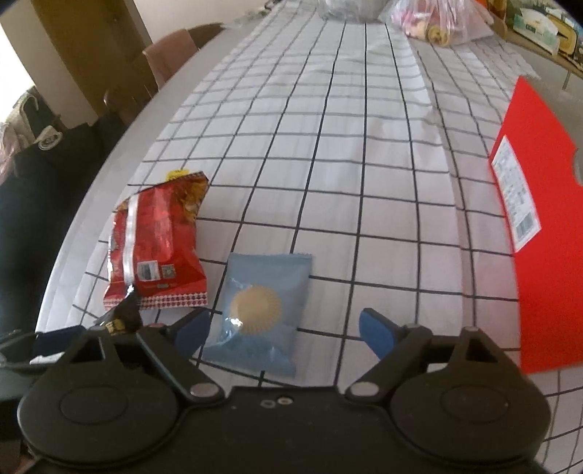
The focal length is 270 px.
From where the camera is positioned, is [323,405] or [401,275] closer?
[323,405]

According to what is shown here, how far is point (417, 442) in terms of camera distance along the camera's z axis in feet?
0.121

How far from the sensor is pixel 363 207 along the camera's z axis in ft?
0.682

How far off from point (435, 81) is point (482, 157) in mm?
152

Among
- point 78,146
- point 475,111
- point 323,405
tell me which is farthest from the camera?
point 78,146

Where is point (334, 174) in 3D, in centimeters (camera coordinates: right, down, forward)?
(4.2, -6.5, 22.9)

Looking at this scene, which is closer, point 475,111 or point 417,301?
point 417,301

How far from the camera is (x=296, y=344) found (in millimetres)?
168

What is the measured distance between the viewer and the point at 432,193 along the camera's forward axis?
0.203 meters

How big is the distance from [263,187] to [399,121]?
16.5cm

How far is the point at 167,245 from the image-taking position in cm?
18.0

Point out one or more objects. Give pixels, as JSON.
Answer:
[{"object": "red box", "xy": [535, 225]}]

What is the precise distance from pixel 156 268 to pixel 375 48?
46.2 centimetres

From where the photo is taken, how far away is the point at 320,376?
15.5cm

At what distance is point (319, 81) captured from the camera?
0.312 metres

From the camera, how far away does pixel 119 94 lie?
510 mm

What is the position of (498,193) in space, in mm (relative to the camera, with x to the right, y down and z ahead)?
(196, -50, 190)

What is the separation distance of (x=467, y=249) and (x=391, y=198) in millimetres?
74
